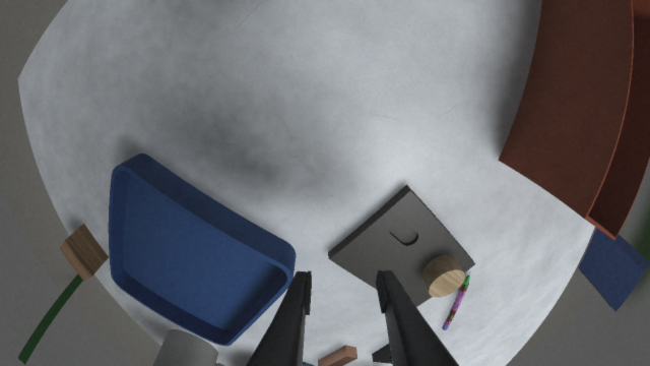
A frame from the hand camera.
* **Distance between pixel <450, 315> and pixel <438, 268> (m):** 0.120 meters
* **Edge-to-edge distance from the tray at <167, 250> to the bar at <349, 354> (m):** 0.128 meters
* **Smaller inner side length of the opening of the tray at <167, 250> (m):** 0.152 meters
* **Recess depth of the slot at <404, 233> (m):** 0.004 meters
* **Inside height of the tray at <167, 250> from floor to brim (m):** 0.021 meters
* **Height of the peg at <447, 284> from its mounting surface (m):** 0.019 meters
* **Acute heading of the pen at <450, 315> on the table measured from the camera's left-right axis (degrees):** 85 deg
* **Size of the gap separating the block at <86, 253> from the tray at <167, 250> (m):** 0.026 meters
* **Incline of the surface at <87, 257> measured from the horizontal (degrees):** 90 deg
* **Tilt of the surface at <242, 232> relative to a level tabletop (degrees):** 90 deg
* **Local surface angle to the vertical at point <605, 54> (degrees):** 0 deg
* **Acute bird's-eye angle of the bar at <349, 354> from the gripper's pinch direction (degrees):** 56 deg
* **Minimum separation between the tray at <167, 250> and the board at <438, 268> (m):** 0.026 meters
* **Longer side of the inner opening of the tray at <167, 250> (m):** 0.169 meters
